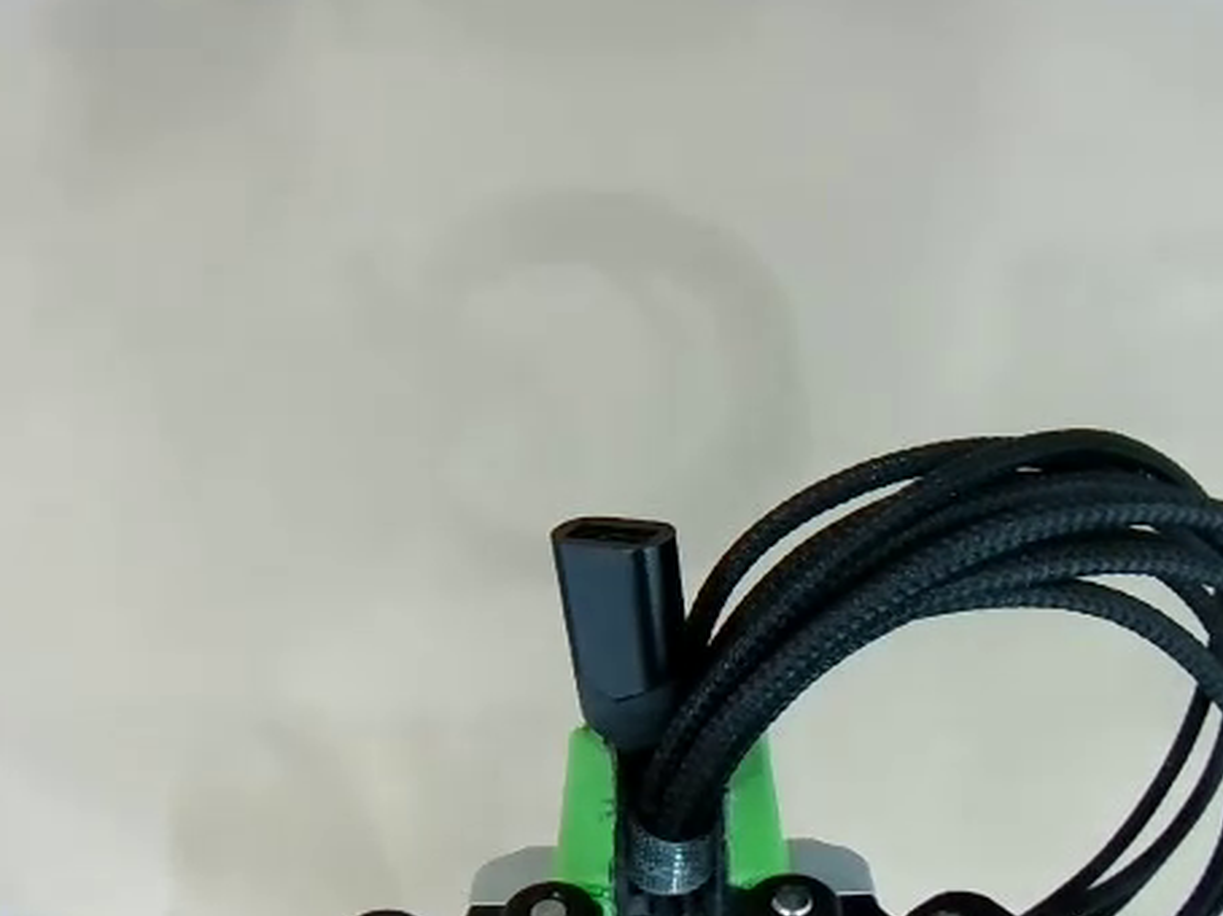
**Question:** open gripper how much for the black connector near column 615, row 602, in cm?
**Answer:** The real-world width of the black connector near column 615, row 602 is close to 1.5cm.

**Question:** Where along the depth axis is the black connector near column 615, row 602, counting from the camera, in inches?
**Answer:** In camera coordinates, the black connector near column 615, row 602 has a depth of 5.0in.

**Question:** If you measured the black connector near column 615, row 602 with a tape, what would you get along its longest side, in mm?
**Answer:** The estimate for the length of the black connector near column 615, row 602 is 33mm.

